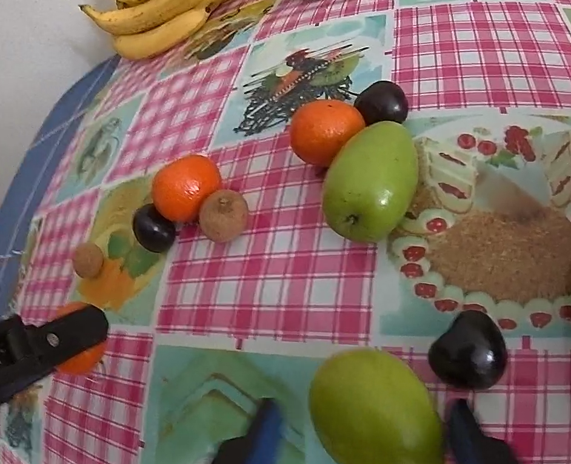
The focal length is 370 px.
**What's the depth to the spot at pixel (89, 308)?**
154 mm

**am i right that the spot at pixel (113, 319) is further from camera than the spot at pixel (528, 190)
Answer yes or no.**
yes

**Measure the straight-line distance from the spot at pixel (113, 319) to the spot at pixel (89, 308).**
69 mm

